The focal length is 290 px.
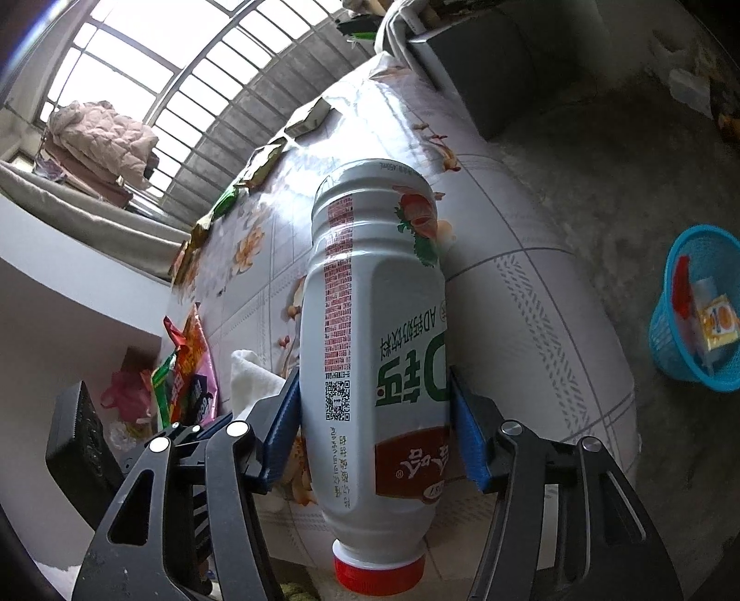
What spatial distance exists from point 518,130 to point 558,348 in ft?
3.02

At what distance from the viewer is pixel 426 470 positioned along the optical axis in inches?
3.43

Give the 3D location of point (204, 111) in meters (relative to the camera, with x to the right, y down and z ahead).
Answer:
(-1.193, -1.308, 1.343)

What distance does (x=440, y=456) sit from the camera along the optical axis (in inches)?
3.59

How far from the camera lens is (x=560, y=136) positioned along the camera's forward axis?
2.065ft

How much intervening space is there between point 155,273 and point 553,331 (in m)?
1.50

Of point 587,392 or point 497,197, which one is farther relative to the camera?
point 497,197

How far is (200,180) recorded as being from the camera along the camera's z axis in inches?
68.88

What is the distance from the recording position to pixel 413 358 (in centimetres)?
9.5

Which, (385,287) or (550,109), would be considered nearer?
(385,287)

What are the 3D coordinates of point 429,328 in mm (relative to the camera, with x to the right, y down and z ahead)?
(18, 9, 100)

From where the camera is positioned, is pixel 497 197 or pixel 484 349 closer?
pixel 484 349

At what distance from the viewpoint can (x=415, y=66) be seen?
1.188ft

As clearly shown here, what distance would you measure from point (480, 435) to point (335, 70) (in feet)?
7.14

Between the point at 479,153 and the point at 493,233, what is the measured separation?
10.1cm

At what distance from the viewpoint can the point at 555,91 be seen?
64.8 cm

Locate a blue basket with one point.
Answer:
(670,324)

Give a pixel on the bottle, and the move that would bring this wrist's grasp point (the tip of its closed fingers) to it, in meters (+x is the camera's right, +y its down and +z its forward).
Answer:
[370,342], offset (-0.004, -0.023, -0.038)

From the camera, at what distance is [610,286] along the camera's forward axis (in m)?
0.47
